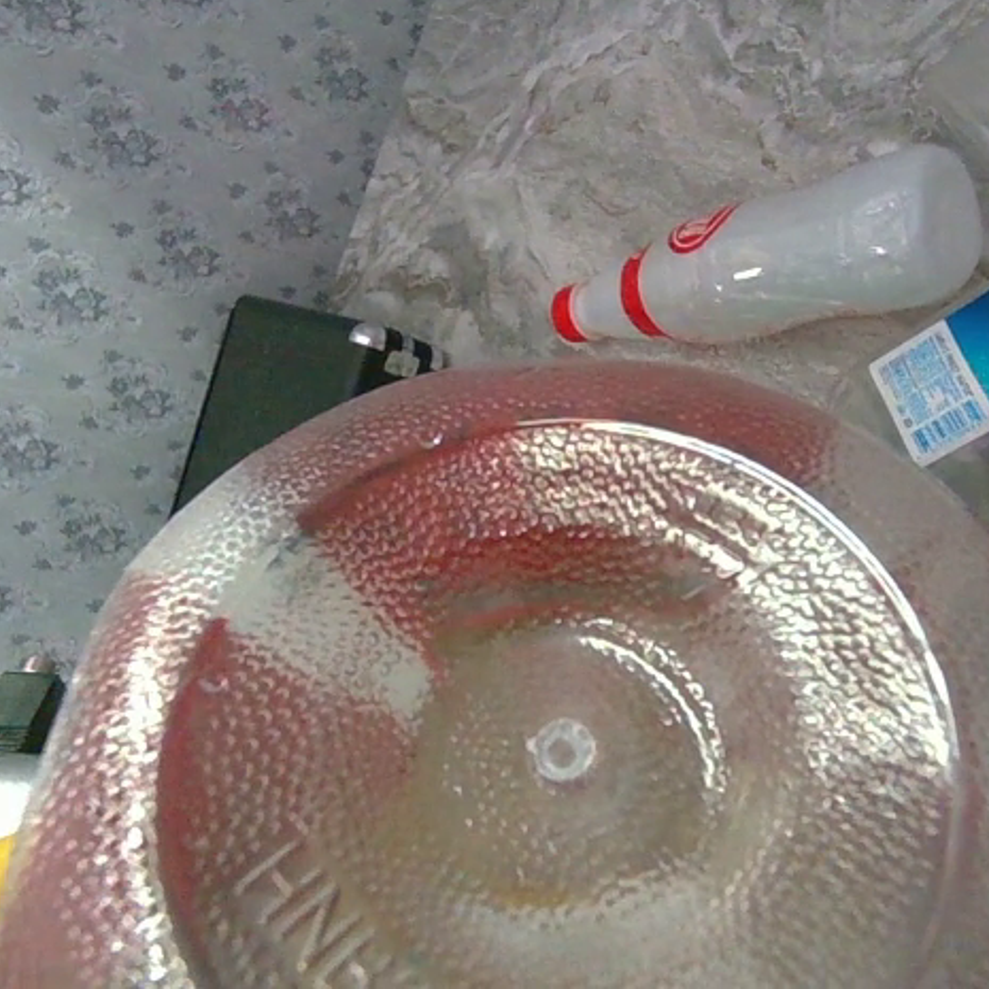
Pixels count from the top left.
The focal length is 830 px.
I need the width of the white bottle at <883, 235>. [cm] Just the number. 5.1
Give the depth of the white bottle at <883, 235> relative to the camera. [cm] Just the number. 28.0
